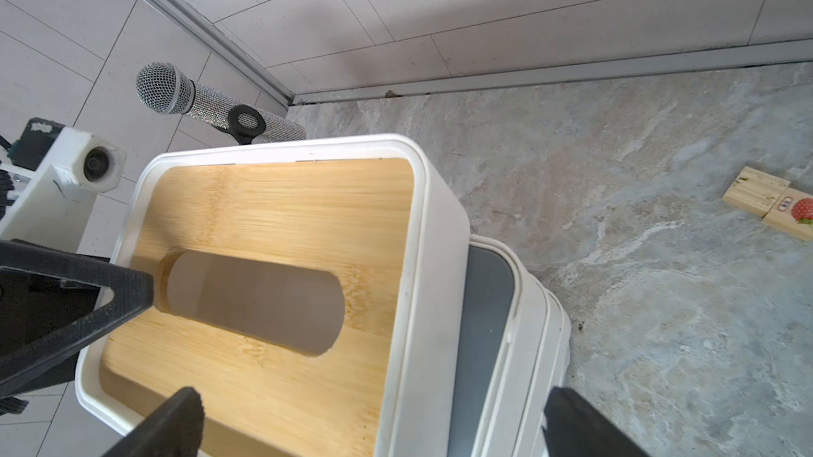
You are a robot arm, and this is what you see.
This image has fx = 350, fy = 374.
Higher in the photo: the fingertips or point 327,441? the fingertips
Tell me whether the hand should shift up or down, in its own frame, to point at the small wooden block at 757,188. down
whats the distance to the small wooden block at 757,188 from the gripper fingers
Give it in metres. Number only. 0.410
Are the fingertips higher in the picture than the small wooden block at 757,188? no
